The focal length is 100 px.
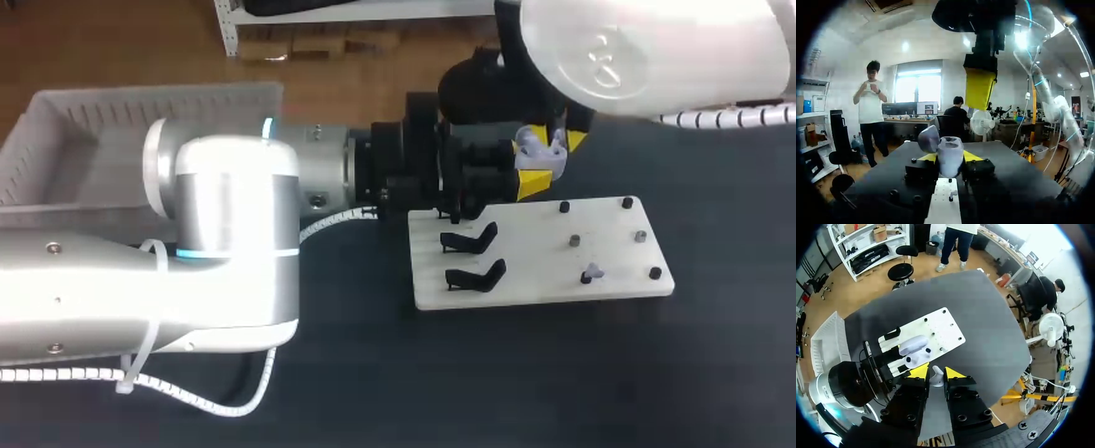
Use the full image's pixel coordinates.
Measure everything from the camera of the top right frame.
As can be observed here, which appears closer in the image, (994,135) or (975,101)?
(975,101)

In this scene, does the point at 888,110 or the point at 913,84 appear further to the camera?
the point at 913,84

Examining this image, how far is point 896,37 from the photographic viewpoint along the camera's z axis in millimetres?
1492

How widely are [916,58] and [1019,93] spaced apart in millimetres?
3459

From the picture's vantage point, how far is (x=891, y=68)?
8.955ft

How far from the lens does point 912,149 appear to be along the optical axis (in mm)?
527

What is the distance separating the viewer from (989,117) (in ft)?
3.86

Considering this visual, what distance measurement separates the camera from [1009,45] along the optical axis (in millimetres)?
1751

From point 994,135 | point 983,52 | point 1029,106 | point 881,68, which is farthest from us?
point 1029,106

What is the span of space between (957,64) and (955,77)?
448mm

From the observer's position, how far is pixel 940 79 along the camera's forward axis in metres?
2.83

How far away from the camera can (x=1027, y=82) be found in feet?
8.29

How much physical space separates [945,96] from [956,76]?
0.69 meters

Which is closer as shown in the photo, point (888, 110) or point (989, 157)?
point (989, 157)

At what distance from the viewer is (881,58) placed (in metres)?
2.09

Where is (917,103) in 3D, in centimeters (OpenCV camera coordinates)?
(-86.9, -29.1, 252.0)

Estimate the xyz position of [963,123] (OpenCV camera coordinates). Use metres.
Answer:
(0.269, 0.174, 1.851)

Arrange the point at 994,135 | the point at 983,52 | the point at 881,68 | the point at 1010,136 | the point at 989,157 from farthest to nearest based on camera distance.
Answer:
the point at 881,68, the point at 994,135, the point at 1010,136, the point at 989,157, the point at 983,52

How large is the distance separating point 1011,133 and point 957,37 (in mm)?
2271

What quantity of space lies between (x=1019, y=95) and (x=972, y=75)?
3451mm

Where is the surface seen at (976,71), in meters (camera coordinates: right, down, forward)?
(0.023, -0.036, 0.074)

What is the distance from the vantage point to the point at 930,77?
286.2 centimetres

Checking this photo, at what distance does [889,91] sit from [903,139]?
1655 mm
